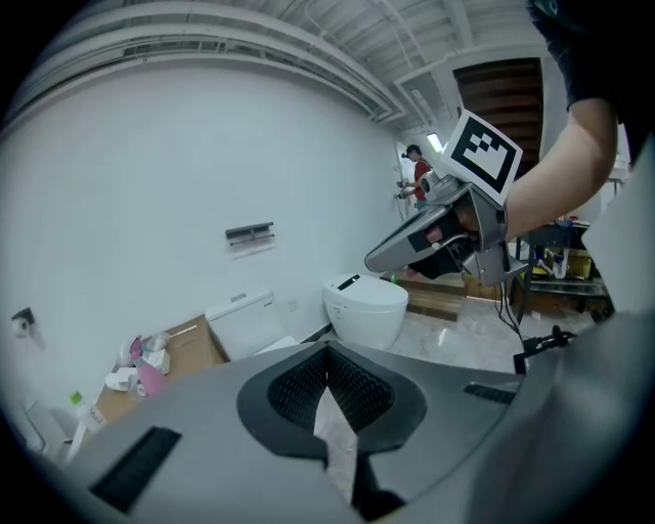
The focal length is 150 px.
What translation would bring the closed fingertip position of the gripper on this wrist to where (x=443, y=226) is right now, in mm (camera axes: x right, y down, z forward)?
(96, -86, 8)

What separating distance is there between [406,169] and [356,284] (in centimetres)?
291.8

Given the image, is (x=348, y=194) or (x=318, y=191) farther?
(x=348, y=194)

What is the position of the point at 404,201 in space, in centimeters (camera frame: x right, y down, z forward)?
(145.9, -116.4, 262.1)

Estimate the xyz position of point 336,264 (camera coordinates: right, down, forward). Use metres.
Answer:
(0.087, 0.018, 1.495)

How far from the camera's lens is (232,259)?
88.9cm

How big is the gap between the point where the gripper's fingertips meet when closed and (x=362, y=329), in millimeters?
1098

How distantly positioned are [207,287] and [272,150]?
3.508 ft

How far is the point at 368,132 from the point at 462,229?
2625 millimetres

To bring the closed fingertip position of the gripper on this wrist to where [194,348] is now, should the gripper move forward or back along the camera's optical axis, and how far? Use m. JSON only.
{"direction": "forward", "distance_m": 0.382}

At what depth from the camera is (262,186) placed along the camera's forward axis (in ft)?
3.22

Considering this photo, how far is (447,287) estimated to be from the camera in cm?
143.5

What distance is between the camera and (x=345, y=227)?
61.65 inches

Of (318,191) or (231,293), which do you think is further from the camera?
(318,191)

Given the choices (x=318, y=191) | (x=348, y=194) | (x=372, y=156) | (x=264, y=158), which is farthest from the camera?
(x=372, y=156)

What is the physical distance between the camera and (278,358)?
0.08 meters

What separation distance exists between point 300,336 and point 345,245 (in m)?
0.97

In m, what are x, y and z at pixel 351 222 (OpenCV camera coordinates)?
(0.262, -0.434, 1.623)

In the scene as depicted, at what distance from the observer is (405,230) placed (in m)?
0.14

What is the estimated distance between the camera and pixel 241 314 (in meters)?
0.70

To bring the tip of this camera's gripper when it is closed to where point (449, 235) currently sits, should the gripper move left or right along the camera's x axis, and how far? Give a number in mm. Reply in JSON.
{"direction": "right", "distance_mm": 104}

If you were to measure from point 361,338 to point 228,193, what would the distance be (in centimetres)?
139.6

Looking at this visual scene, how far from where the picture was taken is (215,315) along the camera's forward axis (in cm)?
62.2

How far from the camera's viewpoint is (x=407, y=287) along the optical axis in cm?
175.1

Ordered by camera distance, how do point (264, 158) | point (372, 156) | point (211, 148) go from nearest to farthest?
1. point (211, 148)
2. point (264, 158)
3. point (372, 156)

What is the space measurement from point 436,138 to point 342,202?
3.31 meters

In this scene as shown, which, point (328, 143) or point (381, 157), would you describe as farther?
point (381, 157)
